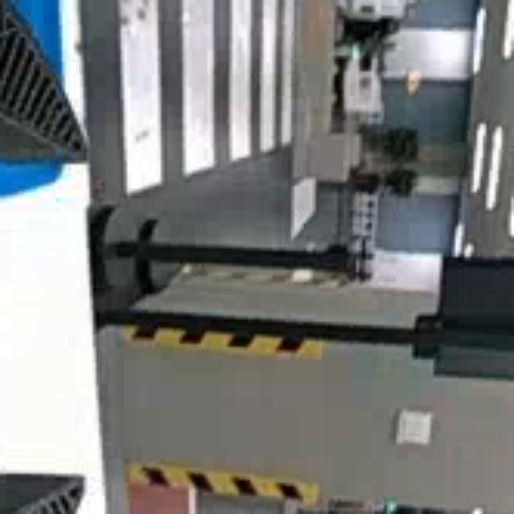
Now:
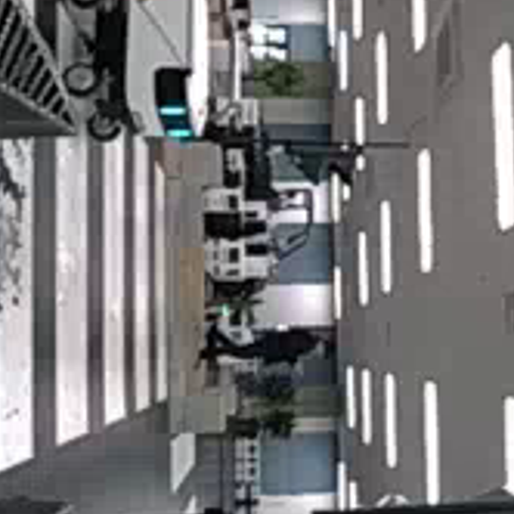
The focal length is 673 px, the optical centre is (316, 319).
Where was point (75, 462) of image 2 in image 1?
[202, 194]
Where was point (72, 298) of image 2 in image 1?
[198, 21]
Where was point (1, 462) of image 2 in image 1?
[132, 184]
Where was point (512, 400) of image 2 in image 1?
out of view
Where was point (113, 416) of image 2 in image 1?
[238, 153]
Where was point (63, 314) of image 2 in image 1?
[190, 35]
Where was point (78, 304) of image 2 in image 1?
[205, 27]
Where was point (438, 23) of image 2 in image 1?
out of view
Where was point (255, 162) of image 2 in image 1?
out of view
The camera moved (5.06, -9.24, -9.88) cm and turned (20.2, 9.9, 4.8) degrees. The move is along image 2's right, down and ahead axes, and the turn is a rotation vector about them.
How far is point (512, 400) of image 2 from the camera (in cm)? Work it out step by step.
Match in image 1: out of view, so can't triangulate
Depth ≈ 463.8 cm
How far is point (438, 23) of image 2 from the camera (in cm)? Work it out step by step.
Match in image 1: out of view, so can't triangulate
Depth ≈ 638.5 cm
